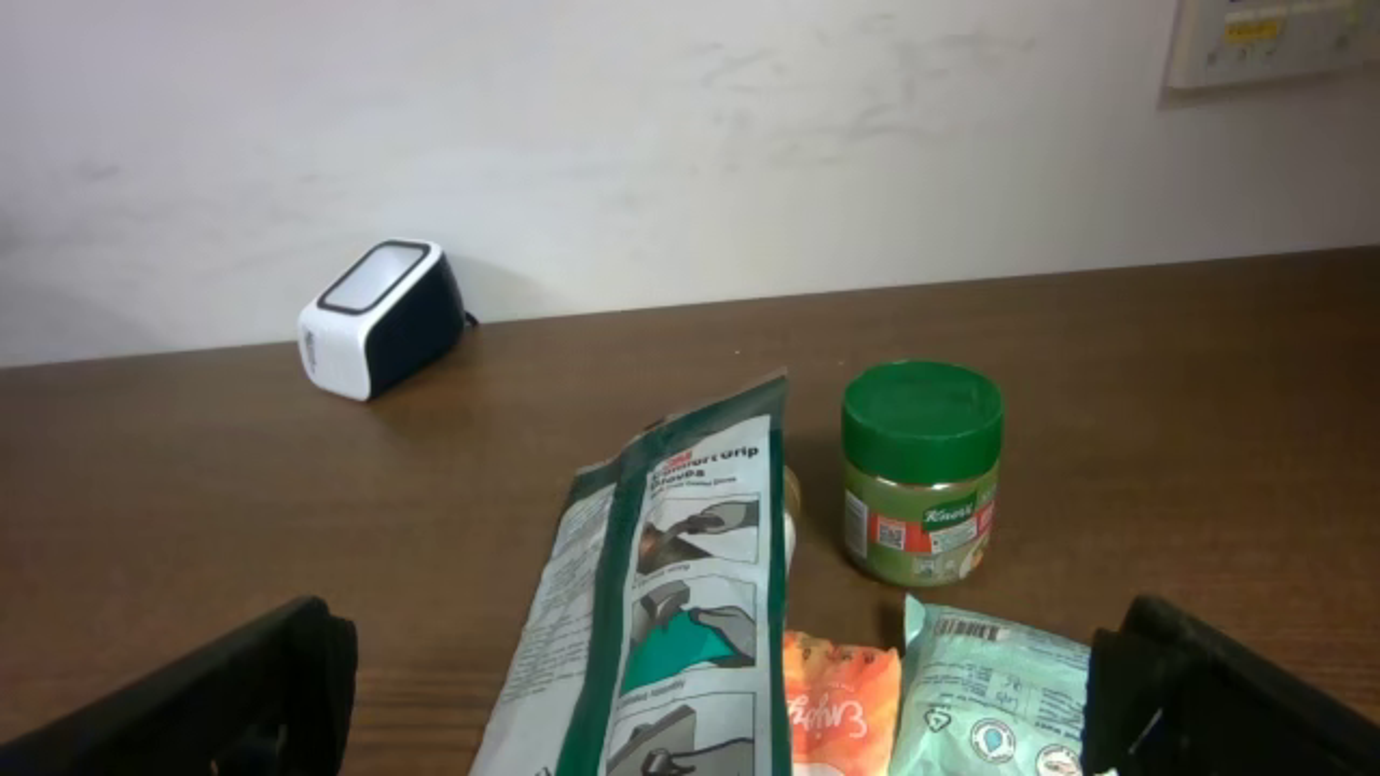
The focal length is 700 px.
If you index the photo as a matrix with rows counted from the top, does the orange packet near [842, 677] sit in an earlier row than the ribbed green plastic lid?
No
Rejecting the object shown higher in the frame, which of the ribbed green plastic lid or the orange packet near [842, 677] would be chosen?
The orange packet
